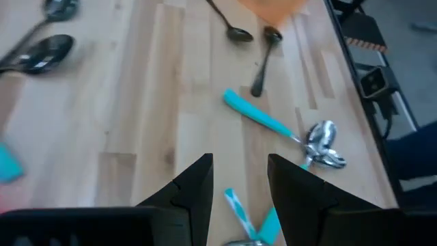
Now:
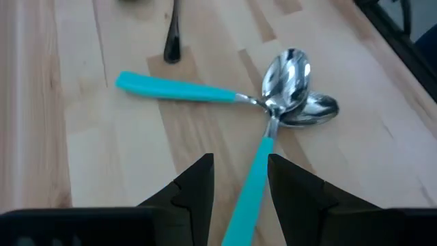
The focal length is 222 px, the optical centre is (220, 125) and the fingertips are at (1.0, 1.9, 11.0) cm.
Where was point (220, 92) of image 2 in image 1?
[282, 127]
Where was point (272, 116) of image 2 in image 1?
[308, 154]
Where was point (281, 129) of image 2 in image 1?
[312, 164]
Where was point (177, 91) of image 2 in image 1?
[258, 116]
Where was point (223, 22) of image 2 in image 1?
[290, 85]
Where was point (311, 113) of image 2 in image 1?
[332, 161]
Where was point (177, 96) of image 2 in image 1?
[257, 119]
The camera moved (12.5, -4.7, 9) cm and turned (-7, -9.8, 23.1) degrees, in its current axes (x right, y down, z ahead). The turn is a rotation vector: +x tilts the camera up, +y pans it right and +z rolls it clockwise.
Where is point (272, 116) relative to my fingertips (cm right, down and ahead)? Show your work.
Same point in image 1: (308, 154)
Lens distortion: small
Corrected for the turn = (308, 154) rotated by (7, 9.8, -23.1) degrees = (354, 81)
Shift in x = 354 - 272 = 82 px
Pixels from centre = 354 - 220 = 134 px
Depth = (focal length * move right - pixels from centre * move ahead) / shift = (222 * 12.5 - 134 * 9) / 82 = (2775 - 1206) / 82 = 1569 / 82 = 19.1 cm
Right of the camera = (x - centre x) * depth / focal length = (272 - 220) * 19.1 / 222 = 4.5 cm
Down from the camera = (y - centre y) * depth / focal length = (116 - 125) * 19.1 / 222 = -0.8 cm
Offset = (right, down, depth) - fingertips = (4.5, -0.8, 19.1) - (1.0, 1.9, 11.0) = (3.5, -2.7, 8.1) cm
Between the fingers? no
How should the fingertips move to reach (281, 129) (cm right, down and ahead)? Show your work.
Same point in image 1: (312, 164)
Lens distortion: small
Corrected for the turn = (312, 164) rotated by (7, 9.8, -23.1) degrees = (362, 89)
Shift in x = 362 - 281 = 81 px
Pixels from centre = 362 - 220 = 142 px
Depth = (focal length * move right - pixels from centre * move ahead) / shift = (222 * 12.5 - 142 * 9) / 81 = (2775 - 1278) / 81 = 1497 / 81 = 18.5 cm
Right of the camera = (x - centre x) * depth / focal length = (281 - 220) * 18.5 / 222 = 5.1 cm
Down from the camera = (y - centre y) * depth / focal length = (129 - 125) * 18.5 / 222 = 0.3 cm
Offset = (right, down, depth) - fingertips = (5.1, 0.3, 18.5) - (1.0, 1.9, 11.0) = (4.1, -1.6, 7.5) cm
Between the fingers? no
